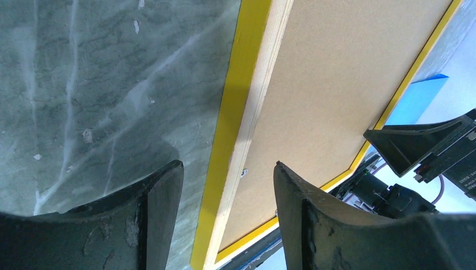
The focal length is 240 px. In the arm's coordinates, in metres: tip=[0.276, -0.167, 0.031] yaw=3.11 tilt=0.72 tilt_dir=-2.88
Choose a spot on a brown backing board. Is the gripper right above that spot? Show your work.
Brown backing board: pixel (354, 40)
Going straight down, the gripper lands at: (205, 144)
Gap right in the picture ≈ 0.149 m
Gap up in the picture ≈ 0.042 m
Picture right, in the arm's axes = (cos(yaw), sin(yaw)) = (cos(3.11), sin(3.11)) = (-1.000, 0.032)
Picture up, in the arm's axes = (-sin(yaw), cos(yaw)) = (-0.032, -1.000)
Move = gap right × picture right + gap up × picture up = 0.149 × (-1.000, 0.032) + 0.042 × (-0.032, -1.000) = (-0.150, -0.037) m
Goal = tip + move = (0.276, -0.167) + (-0.150, -0.037) = (0.126, -0.204) m
Length of the move = √((-0.150)² + (-0.037)²) = 0.154 m
Lined up (within 0.02 m)? 0.154 ≥ 0.02, so no
